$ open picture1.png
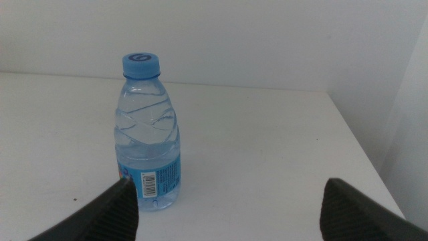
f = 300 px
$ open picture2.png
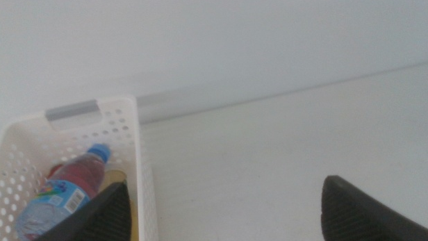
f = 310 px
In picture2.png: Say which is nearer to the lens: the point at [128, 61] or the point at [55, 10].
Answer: the point at [55, 10]
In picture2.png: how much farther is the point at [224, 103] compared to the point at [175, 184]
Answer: about 126 mm
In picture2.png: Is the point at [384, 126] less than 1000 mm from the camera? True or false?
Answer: true
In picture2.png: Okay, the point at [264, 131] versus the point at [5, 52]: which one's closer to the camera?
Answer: the point at [5, 52]
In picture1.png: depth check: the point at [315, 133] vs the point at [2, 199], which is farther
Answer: the point at [315, 133]
